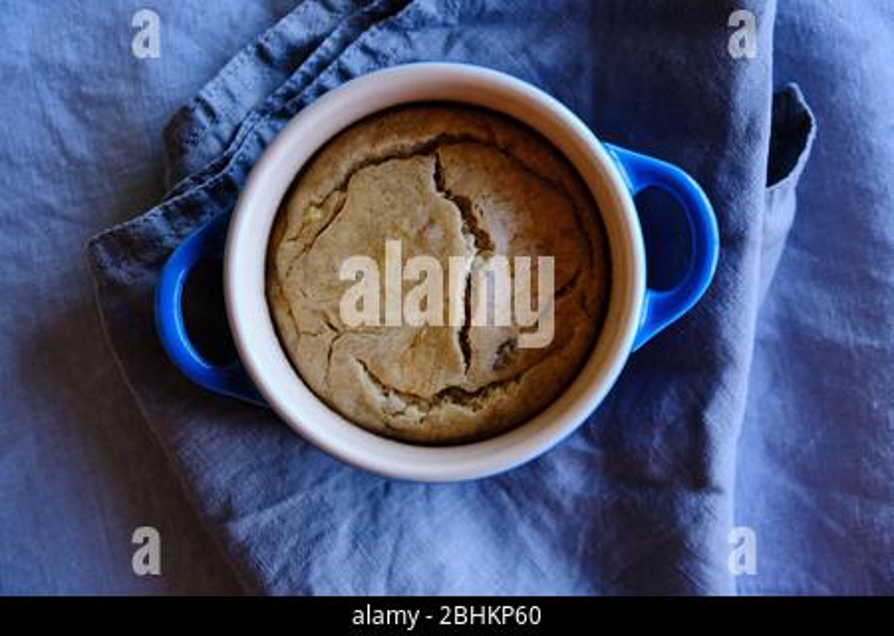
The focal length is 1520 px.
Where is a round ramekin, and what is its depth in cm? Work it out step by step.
Position in the image: (285, 167)
Opposite edges: (157, 318), (714, 223)
Apparent size = √((714 - 157)² + (318 - 223)²) = 565 px
True size ≈ 13.9 cm
Distance = focal length · true size / apparent size = 1520 · 13.9 / 565 = 37.4 cm
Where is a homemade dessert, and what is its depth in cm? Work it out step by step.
Position in the image: (461, 239)
Opposite edges: (350, 418), (525, 128)
Apparent size = √((525 - 350)² + (418 - 128)²) = 339 px
True size ≈ 8.5 cm
Distance = focal length · true size / apparent size = 1520 · 8.5 / 339 = 38.1 cm
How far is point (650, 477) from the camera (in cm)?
40.5
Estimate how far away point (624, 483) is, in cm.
40.8
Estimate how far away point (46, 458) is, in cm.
41.9
